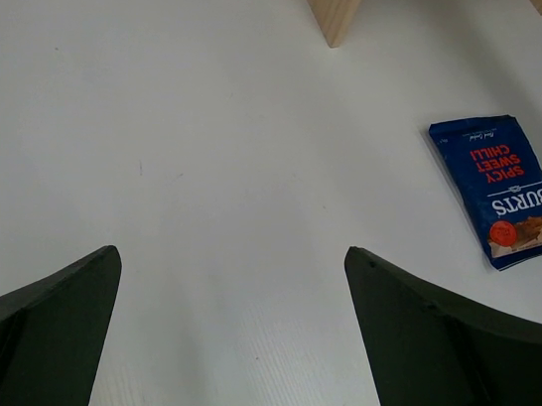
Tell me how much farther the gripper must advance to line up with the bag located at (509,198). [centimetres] Around 22.6 cm to go.
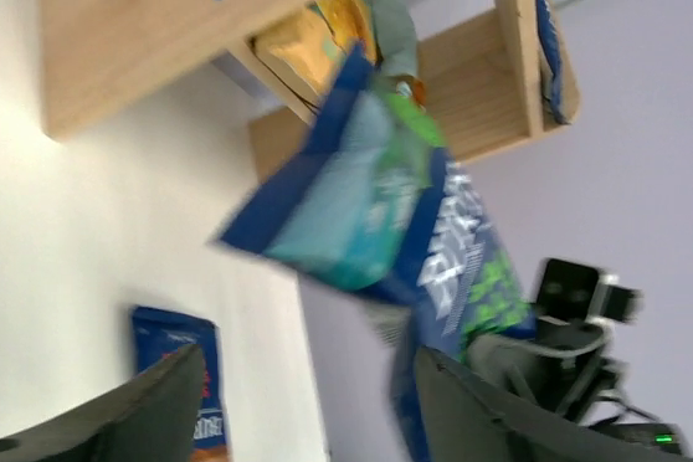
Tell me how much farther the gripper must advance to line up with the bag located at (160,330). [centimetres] Around 21.2 cm to go.
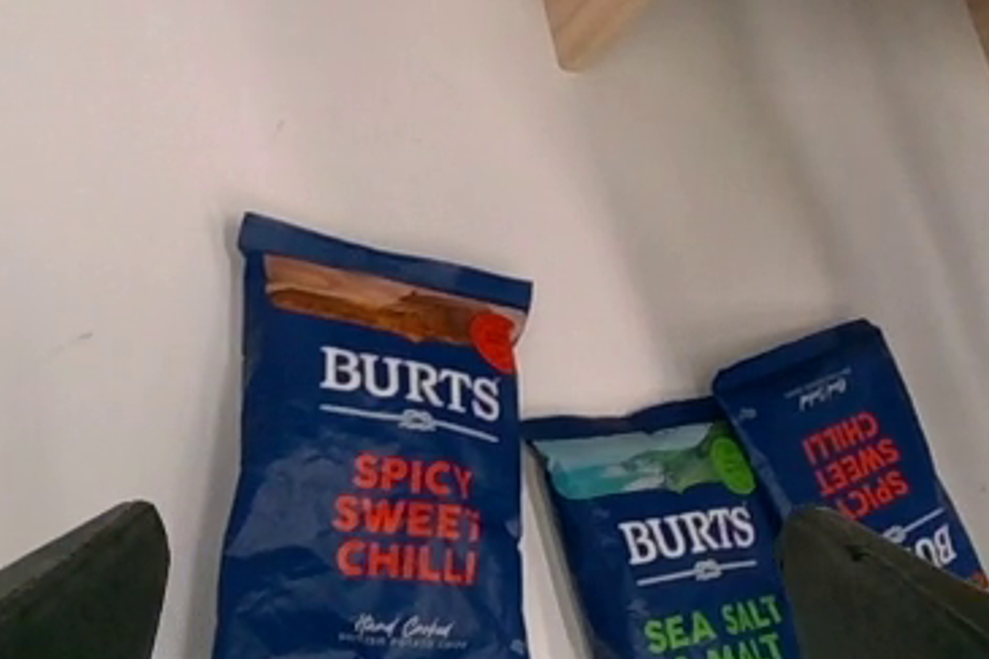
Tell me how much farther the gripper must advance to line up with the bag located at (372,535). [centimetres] Around 13.6 cm to go.
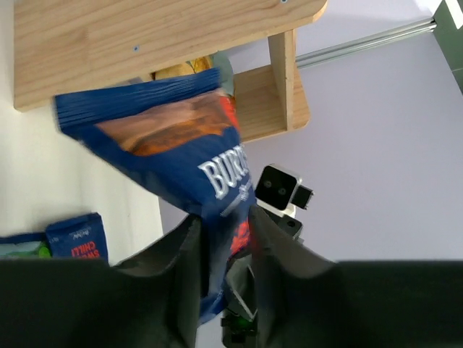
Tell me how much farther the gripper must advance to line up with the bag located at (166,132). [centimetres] Around 2.0 cm to go.
